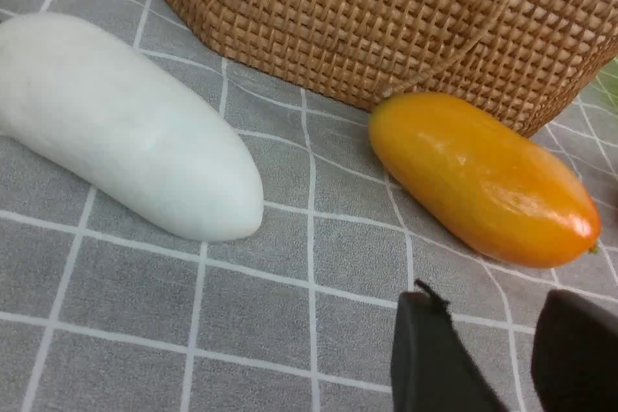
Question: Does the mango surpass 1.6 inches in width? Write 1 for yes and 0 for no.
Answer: 1

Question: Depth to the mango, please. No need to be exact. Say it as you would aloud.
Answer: ten inches

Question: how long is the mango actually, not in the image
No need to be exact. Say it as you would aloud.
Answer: five inches

